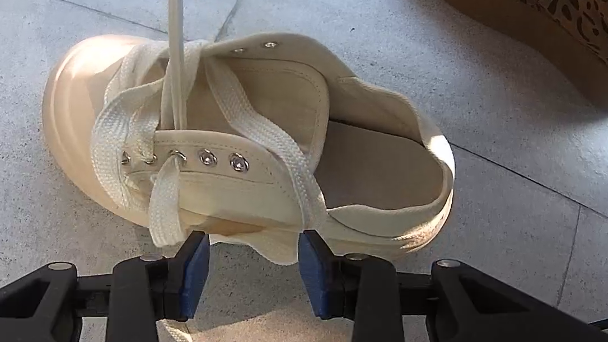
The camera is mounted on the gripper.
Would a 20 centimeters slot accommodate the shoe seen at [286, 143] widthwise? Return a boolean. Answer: True
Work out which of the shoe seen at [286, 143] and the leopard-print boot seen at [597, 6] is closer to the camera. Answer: The shoe.
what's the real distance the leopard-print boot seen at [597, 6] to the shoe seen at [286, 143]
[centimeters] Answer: 25.0 centimeters.
